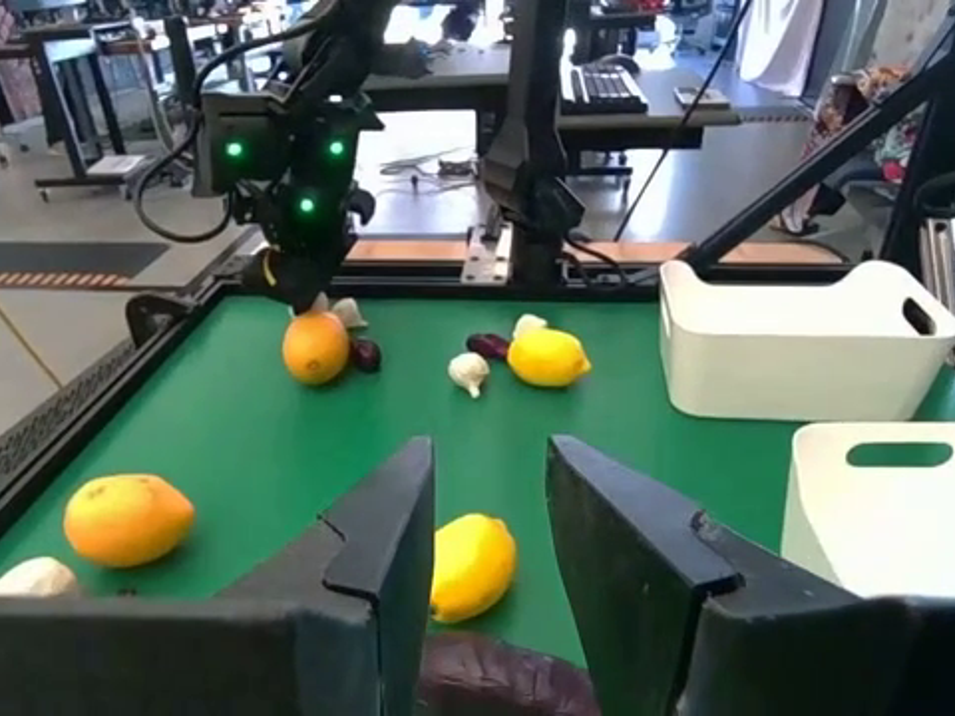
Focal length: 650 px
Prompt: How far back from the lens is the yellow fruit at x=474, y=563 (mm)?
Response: Roughly 352 millimeters

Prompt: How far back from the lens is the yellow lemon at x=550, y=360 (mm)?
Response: Roughly 537 millimeters

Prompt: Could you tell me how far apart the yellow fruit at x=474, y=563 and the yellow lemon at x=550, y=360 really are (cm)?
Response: Roughly 22.9 centimeters

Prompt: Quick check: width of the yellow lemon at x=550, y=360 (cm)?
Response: Roughly 6.7 centimeters

